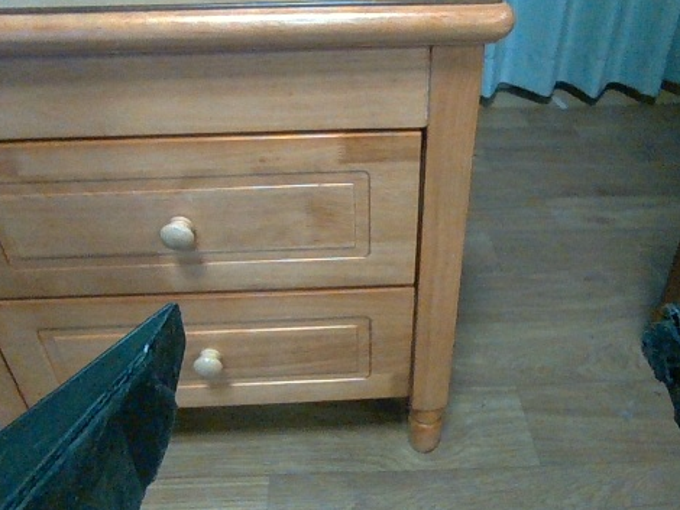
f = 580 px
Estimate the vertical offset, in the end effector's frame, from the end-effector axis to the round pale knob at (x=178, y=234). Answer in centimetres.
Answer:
17.6cm down
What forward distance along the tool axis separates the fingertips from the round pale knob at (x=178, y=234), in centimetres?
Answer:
around 28.2cm
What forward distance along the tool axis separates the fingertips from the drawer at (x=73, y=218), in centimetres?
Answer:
around 29.7cm
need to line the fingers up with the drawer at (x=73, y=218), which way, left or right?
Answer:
left
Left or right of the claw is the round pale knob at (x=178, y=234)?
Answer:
left
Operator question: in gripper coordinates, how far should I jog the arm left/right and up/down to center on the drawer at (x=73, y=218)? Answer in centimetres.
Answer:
23.2cm left, 17.2cm down
